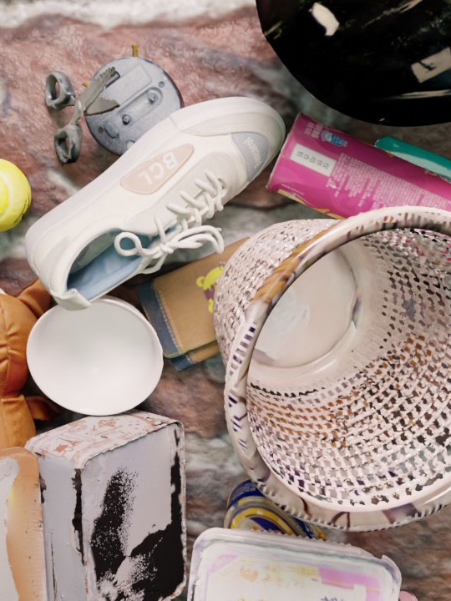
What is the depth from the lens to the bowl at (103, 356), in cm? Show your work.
Edges: (26, 356), (163, 356)
Physical span parallel to the image plane ~ 12.3 cm
Apparent span = 163 - 26 = 137 px
Focal length ~ 770 px
Depth = focal length * physical span / apparent span = 770 * 12.3 / 137 = 69.1 cm
